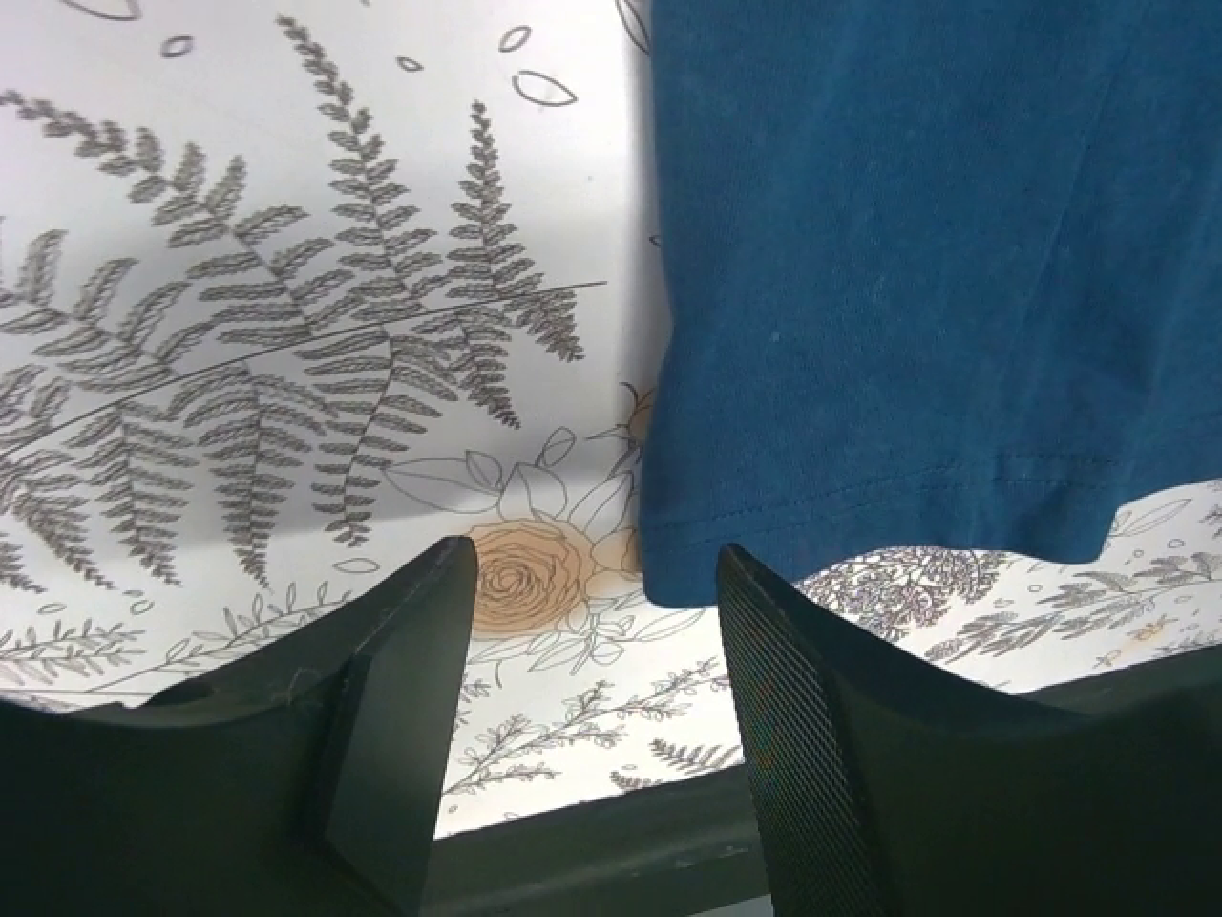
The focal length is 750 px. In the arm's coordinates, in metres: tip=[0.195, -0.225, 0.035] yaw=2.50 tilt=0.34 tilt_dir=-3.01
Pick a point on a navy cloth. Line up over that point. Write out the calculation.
Navy cloth: pixel (944, 209)
Spot straight below the gripper: (567, 491)
Error right in the image ≈ 0.072 m
Error up in the image ≈ 0.059 m
Image right, in the arm's axes = (cos(yaw), sin(yaw)) = (cos(2.50), sin(2.50)) = (-0.801, 0.598)
Image up, in the arm's axes = (-sin(yaw), cos(yaw)) = (-0.598, -0.801)
Move = error right * image right + error up * image up = 0.072 * (-0.801, 0.598) + 0.059 * (-0.598, -0.801) = (-0.093, -0.004) m
New position = tip + move = (0.195, -0.225) + (-0.093, -0.004) = (0.102, -0.229) m
Distance to move = sqrt((-0.093)^2 + (-0.004)^2) = 0.093 m
Already lined up (within 0.02 m)? 0.093 >= 0.02, so no
